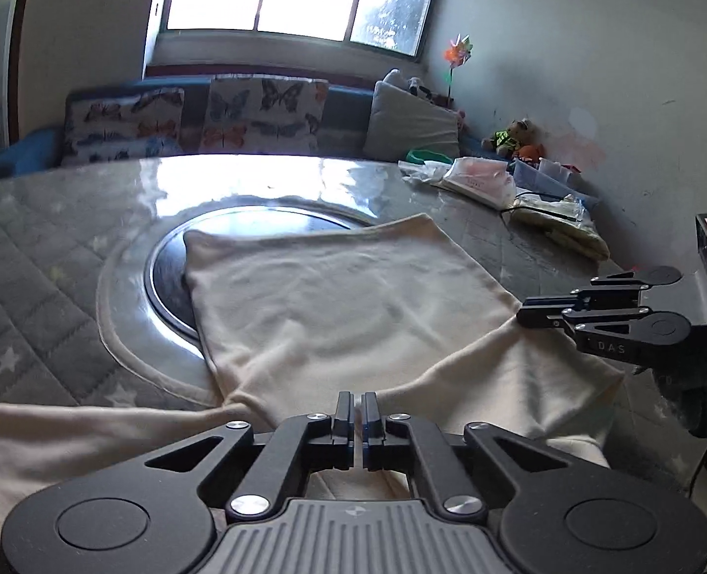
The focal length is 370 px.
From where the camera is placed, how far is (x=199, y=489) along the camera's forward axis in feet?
0.20

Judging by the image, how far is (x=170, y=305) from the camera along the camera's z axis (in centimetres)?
25.6

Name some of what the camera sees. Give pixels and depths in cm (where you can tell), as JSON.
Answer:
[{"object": "table", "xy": [36, 272]}, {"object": "cream garment", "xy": [336, 306], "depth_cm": 28.9}]

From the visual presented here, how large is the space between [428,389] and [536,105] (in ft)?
7.27

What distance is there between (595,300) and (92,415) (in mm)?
360

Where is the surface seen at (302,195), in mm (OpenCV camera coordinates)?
(-67, -121, 471)

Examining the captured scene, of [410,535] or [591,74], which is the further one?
[591,74]

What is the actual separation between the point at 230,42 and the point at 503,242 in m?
2.42

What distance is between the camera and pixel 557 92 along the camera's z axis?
162.9cm

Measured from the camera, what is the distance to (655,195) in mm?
1230

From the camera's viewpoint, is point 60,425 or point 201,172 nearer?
point 60,425

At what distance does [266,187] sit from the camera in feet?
1.55

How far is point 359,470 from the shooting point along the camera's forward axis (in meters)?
0.16

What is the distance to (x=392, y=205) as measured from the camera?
506 millimetres

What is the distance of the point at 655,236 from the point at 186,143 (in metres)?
2.29

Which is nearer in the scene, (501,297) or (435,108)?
(501,297)

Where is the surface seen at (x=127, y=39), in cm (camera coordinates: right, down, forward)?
(-116.5, -131.4, 129.8)

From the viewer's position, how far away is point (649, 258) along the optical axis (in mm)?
1294
